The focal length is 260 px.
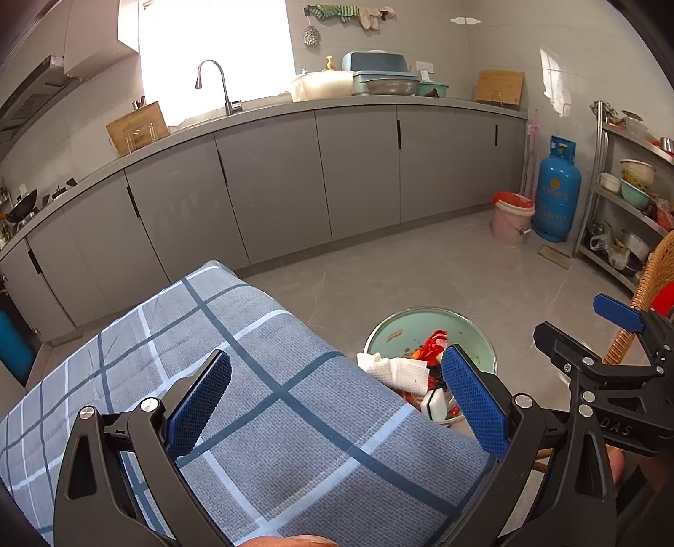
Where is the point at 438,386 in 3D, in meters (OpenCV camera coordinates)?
(0.184, 0.193, 0.402)

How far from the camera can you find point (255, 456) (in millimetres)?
188

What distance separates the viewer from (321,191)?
3.770 ft

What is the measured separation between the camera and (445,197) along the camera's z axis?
4.639 ft

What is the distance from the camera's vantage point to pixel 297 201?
113.8cm

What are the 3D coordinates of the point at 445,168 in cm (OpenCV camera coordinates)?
(64.1, -61.4, 130.1)

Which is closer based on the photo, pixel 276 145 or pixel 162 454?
pixel 162 454

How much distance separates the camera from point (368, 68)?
1.156m

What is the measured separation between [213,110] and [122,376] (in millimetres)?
1498

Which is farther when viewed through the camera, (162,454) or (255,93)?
(255,93)

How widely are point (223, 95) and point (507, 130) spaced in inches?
72.25

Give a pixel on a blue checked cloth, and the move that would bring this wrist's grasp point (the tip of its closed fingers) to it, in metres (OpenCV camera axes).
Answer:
(270, 404), offset (-0.064, 0.095, 0.104)

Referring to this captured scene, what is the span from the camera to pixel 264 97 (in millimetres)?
1251

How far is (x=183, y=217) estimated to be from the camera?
3.198 ft

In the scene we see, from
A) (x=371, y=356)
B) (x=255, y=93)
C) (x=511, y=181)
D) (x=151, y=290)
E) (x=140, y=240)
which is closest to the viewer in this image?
(x=371, y=356)

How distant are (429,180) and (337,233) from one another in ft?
1.989

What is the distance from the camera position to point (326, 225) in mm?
1256

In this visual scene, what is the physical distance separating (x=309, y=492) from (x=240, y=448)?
79 millimetres
